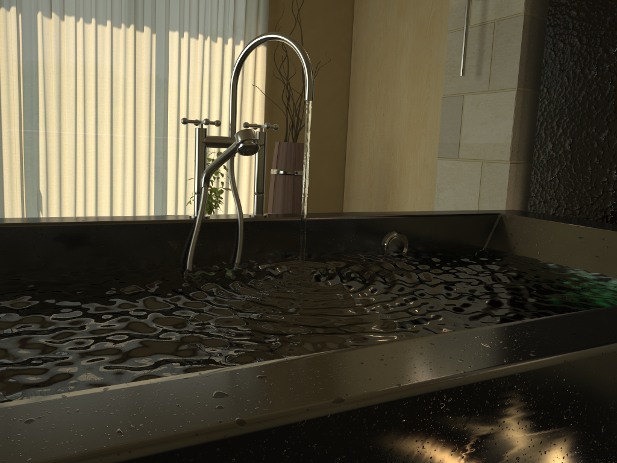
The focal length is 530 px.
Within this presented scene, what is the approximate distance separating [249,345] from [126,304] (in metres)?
0.30

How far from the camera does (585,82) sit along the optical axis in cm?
202

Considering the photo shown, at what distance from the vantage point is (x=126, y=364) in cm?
73

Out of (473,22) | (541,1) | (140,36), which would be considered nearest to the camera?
(541,1)

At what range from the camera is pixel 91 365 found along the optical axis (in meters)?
0.71

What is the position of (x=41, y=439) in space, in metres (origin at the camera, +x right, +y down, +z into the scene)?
(-0.16, 0.13, 0.33)

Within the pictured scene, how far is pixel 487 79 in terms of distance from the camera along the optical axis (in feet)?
7.94

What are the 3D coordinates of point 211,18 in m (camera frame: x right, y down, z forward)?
(-0.62, -1.31, 3.43)

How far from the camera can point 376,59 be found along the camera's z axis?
3.71 meters

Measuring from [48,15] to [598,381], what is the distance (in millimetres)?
3289

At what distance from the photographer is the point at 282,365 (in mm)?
455

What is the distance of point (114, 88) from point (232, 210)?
1.07 metres

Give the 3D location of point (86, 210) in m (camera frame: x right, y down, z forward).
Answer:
(-1.34, -0.08, 3.23)

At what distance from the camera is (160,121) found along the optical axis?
3.38 meters

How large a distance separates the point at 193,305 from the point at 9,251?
0.46 metres

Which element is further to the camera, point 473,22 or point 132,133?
point 132,133

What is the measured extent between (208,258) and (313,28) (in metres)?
2.89

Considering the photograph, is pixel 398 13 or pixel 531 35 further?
pixel 398 13

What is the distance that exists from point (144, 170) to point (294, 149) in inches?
40.4

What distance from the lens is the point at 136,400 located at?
38 centimetres

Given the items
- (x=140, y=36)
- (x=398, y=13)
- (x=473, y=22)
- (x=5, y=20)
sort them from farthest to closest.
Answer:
1. (x=398, y=13)
2. (x=140, y=36)
3. (x=5, y=20)
4. (x=473, y=22)

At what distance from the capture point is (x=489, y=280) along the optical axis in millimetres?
1317

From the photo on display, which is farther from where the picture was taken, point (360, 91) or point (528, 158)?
point (360, 91)
